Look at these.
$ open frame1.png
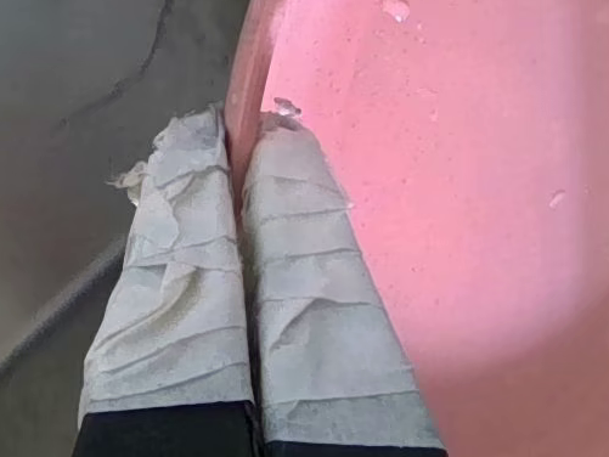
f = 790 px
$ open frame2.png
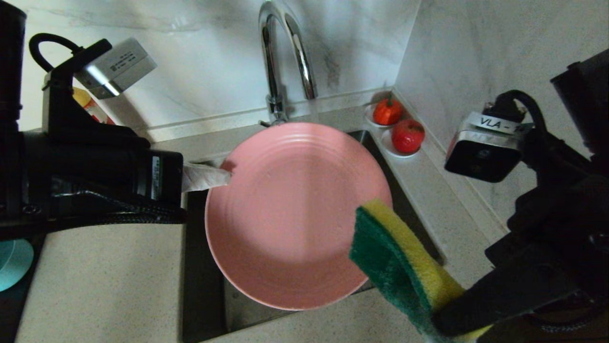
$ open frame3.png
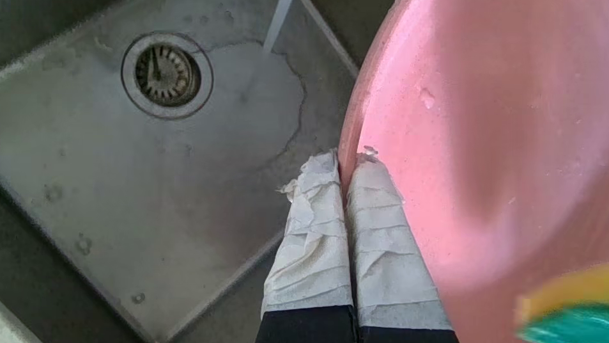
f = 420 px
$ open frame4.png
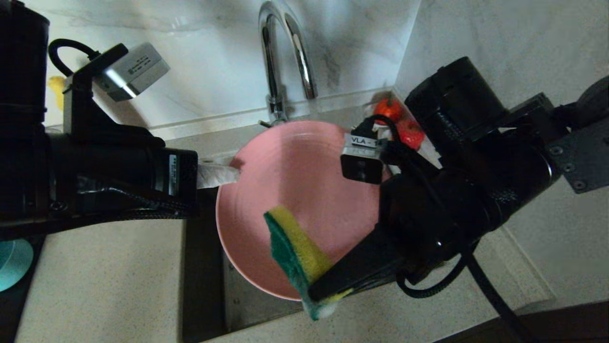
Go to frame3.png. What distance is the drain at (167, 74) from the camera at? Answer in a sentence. The distance between the camera and the drain at (167, 74) comes out to 0.563 metres.
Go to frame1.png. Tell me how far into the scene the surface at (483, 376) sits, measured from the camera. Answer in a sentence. The surface at (483, 376) is at a depth of 0.210 metres.
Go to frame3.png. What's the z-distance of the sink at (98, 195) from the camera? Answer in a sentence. The distance from the camera to the sink at (98, 195) is 0.514 metres.
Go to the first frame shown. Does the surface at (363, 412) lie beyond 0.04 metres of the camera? yes
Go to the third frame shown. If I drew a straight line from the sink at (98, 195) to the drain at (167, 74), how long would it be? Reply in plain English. Straight-line distance, the sink at (98, 195) to the drain at (167, 74): 0.182 metres.
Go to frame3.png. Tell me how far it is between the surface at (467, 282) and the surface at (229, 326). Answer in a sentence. The surface at (467, 282) and the surface at (229, 326) are 0.335 metres apart.
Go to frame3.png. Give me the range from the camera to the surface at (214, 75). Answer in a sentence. Measured from the camera, the surface at (214, 75) is 0.584 metres away.
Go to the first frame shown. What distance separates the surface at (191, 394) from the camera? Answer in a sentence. The distance between the camera and the surface at (191, 394) comes out to 0.084 metres.
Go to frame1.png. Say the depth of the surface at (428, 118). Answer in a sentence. From where the picture was taken, the surface at (428, 118) is about 0.179 metres away.
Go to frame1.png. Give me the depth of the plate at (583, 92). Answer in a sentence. Seen from the camera, the plate at (583, 92) lies at a depth of 0.204 metres.
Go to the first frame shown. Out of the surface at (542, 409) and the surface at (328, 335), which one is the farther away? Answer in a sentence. Of the pair the surface at (542, 409) and the surface at (328, 335), the one farther out is the surface at (542, 409).
